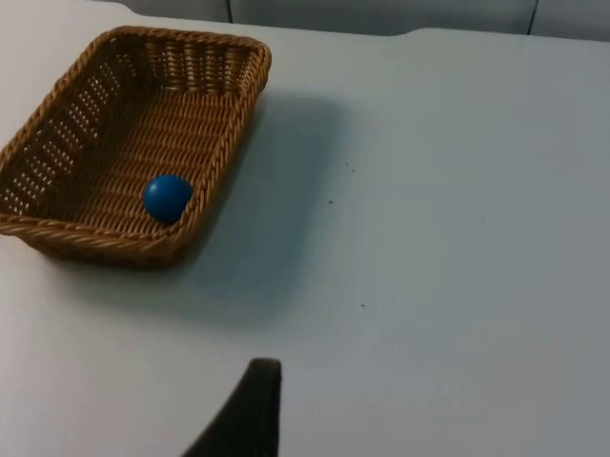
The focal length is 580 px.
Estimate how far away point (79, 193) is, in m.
0.54
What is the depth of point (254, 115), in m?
0.62
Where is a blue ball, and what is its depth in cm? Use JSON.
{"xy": [168, 194], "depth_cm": 48.6}
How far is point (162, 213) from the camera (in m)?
0.49
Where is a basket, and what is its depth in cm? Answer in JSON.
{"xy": [153, 102], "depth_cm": 63.4}
